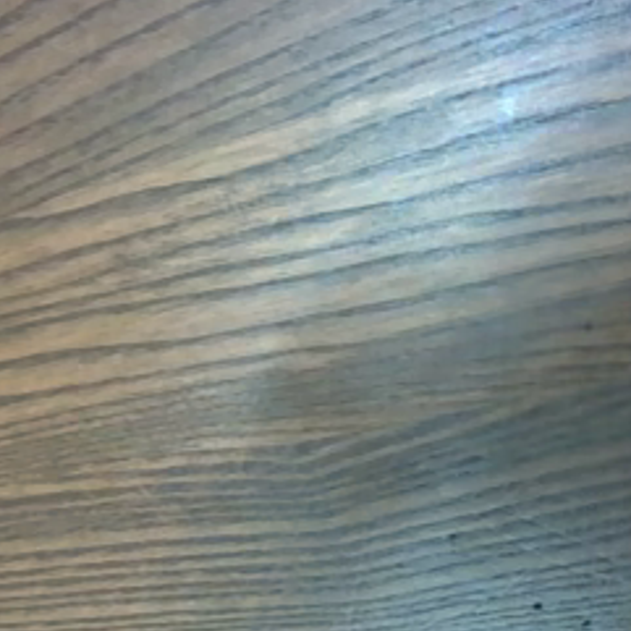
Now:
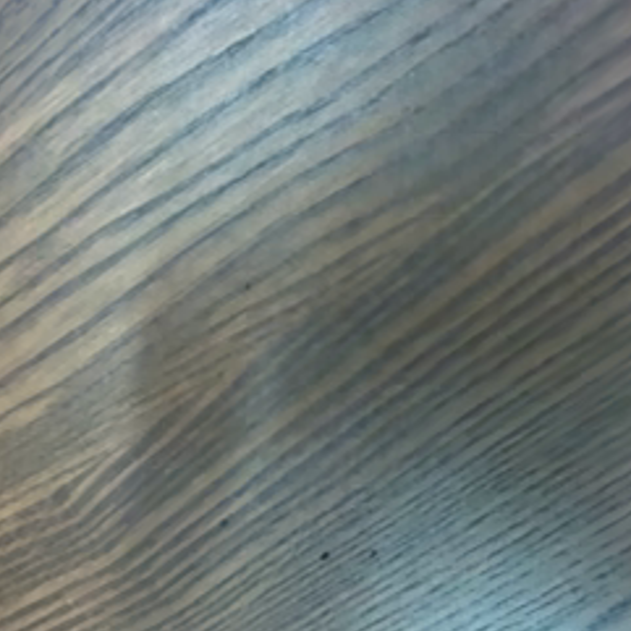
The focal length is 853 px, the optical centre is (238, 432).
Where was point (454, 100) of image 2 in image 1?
out of view
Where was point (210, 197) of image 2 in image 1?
[593, 227]
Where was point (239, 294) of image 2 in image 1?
[575, 330]
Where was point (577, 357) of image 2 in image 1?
out of view
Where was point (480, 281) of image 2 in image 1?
out of view
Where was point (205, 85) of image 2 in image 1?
out of view
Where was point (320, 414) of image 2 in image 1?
[600, 474]
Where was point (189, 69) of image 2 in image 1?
out of view
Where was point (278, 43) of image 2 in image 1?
out of view
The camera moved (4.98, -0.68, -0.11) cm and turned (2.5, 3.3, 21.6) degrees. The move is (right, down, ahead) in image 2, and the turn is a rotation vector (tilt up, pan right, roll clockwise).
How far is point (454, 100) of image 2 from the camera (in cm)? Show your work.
Match in image 1: out of view, so can't triangulate
Depth ≈ 16.8 cm
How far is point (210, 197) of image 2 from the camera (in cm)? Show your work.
Match in image 1: (593, 227)
Lens distortion: small
With the camera's turn undone = (593, 227) rotated by (-2.5, -3.3, -21.6) degrees = (444, 165)
Shift in x = 444 - 210 = 234 px
Pixels from centre = 444 - 238 = 206 px
Depth = (focal length * move right - pixels from centre * move ahead) / shift = (853 * 4.98 - 206 * (-0.11)) / 234 = (4247.94 - (-22.66)) / 234 = 4270.6 / 234 = 18.3 cm
